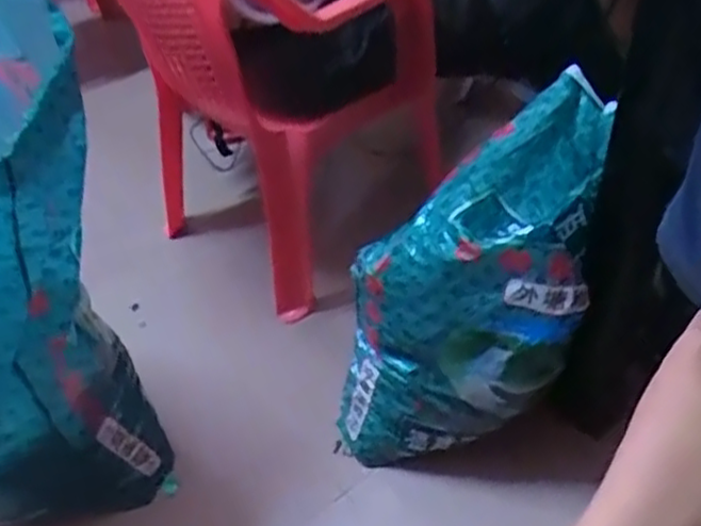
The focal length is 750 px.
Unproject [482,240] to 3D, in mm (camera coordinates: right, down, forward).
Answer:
(140, -24, 797)

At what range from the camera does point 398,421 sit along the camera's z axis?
3.114 ft

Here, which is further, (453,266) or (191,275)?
(191,275)

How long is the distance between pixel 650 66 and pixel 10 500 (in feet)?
3.027

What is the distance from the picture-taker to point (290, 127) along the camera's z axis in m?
1.033

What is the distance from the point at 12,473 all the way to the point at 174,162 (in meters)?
0.570

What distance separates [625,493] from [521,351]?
18.43 inches

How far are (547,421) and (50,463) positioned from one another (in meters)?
0.634

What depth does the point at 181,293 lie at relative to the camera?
1.271 m

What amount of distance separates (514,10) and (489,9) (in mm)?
68

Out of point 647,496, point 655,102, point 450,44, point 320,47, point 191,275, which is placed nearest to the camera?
point 647,496

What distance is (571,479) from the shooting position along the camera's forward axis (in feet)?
3.305

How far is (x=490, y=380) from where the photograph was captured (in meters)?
0.867

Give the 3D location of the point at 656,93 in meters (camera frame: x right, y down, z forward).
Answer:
(0.376, -0.209, 0.920)

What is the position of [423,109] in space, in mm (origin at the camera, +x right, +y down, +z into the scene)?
(126, -266, 1295)

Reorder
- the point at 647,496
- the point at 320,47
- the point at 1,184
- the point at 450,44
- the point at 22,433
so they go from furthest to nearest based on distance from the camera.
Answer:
the point at 450,44
the point at 320,47
the point at 22,433
the point at 1,184
the point at 647,496

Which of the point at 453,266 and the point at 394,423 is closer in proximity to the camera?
the point at 453,266

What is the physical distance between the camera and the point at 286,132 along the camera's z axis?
103.1 centimetres

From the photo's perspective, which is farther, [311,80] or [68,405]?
[311,80]

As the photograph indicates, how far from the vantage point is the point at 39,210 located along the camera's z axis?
65.5cm

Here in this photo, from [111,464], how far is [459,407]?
0.445 m

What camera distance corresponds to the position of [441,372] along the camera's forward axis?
2.862 feet

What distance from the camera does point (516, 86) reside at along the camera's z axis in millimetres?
1288
